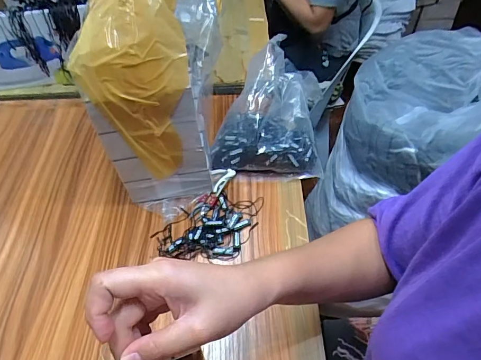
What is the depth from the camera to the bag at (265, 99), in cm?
57.1
